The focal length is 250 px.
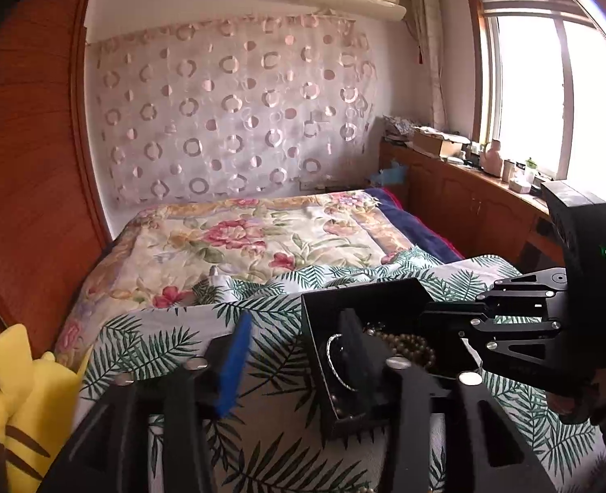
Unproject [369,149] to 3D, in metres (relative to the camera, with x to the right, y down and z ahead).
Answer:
(0.586, -0.860, 2.045)

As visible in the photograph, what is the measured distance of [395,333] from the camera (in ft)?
0.803

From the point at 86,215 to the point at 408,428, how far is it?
4.072ft

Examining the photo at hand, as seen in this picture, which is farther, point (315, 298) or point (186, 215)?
point (186, 215)

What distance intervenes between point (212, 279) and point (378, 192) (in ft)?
3.735

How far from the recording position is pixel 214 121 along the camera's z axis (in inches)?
64.10

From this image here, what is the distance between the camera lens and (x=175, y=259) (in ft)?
2.793

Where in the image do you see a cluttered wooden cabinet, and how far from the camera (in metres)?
(460, 196), 1.334 metres

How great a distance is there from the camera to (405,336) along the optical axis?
0.752ft

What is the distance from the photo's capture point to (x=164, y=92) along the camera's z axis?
1.388 meters

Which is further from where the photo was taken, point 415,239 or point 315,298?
point 415,239

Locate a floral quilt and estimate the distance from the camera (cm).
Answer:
(257, 245), 95.1 cm

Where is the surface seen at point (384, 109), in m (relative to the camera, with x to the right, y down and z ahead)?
(0.728, -1.219, 1.902)

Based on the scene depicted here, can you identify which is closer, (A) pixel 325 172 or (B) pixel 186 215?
(B) pixel 186 215

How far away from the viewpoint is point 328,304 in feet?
0.775

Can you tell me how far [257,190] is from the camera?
6.577ft

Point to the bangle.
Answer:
(338, 363)

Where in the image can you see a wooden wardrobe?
(25,159)

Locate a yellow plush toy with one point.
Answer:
(25, 408)

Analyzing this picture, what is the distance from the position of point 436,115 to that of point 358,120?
67.6 cm

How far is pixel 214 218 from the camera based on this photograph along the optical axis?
1.158m

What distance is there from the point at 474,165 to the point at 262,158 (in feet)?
5.277

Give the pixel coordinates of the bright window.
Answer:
[541, 90]
